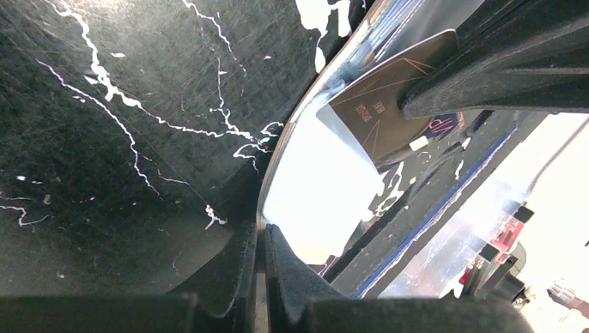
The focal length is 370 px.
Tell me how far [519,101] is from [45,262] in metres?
0.173

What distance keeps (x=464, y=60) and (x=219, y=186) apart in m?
0.097

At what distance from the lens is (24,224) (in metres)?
0.089

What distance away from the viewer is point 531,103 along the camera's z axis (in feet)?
0.486

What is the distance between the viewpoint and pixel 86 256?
0.107 m

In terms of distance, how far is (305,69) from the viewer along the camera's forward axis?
5.17 inches

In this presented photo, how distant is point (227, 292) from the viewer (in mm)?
77

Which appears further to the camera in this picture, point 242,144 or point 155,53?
point 242,144

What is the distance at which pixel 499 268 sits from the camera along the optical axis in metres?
0.969

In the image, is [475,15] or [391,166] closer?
[475,15]

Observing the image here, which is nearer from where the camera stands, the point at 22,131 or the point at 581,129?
the point at 22,131

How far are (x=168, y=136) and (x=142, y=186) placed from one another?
1.8 centimetres

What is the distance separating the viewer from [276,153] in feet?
0.468

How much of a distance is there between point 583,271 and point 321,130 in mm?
2670

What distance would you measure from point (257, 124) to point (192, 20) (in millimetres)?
44

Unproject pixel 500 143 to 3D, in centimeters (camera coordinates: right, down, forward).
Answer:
(20.0, -2.2, 37.7)

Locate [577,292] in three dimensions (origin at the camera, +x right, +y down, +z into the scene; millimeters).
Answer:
(1548, 692, 2109)

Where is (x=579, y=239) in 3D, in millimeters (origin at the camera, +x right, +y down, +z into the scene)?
(1559, 405, 2120)

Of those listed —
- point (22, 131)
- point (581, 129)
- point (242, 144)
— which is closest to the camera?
point (22, 131)

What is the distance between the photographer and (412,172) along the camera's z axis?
0.260 metres

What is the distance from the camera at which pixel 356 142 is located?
6.88 inches

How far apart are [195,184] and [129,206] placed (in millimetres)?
23

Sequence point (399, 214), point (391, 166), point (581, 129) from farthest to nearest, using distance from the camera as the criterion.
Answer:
point (581, 129), point (399, 214), point (391, 166)
